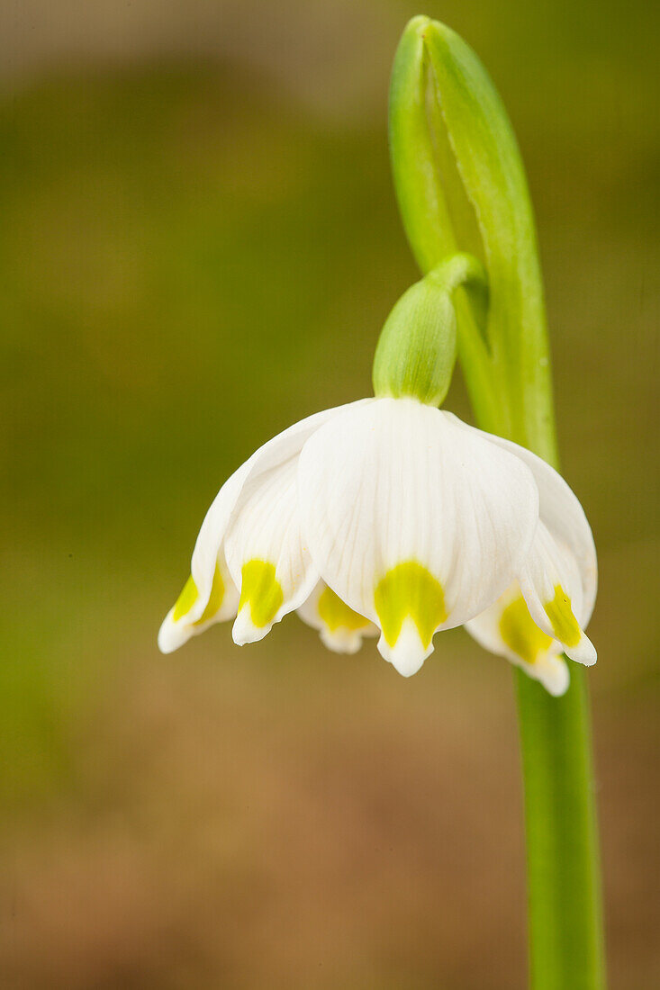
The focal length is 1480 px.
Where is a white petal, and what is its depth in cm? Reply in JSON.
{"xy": [413, 518], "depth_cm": 10.1}
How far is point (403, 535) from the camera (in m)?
0.101
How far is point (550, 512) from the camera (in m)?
0.107
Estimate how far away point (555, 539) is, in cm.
10.7
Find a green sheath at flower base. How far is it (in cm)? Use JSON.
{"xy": [473, 219], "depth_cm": 12.0}
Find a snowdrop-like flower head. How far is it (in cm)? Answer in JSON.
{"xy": [400, 526], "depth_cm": 10.1}
